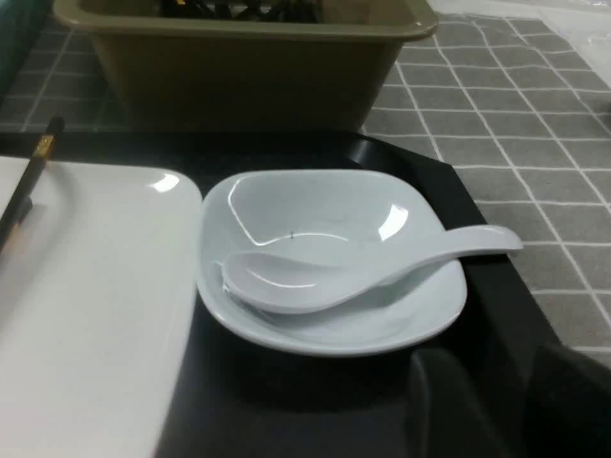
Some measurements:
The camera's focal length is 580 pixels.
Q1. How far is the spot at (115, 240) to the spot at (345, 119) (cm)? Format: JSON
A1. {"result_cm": 18.1}

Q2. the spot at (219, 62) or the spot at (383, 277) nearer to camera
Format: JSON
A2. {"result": "spot at (383, 277)"}

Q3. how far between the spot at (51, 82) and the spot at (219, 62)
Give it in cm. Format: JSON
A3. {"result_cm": 16.5}

